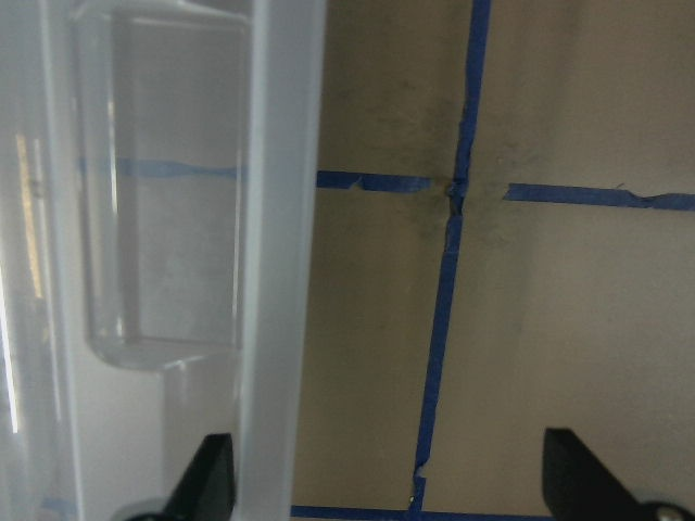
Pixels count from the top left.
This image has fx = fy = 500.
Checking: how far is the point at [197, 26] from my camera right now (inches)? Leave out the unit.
10.6
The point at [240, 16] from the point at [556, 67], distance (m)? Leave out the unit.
0.175
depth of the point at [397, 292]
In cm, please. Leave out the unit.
31.6
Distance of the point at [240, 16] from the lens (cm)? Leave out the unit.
26.8
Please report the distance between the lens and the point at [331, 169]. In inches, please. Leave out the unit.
11.6
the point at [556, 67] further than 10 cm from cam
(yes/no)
yes
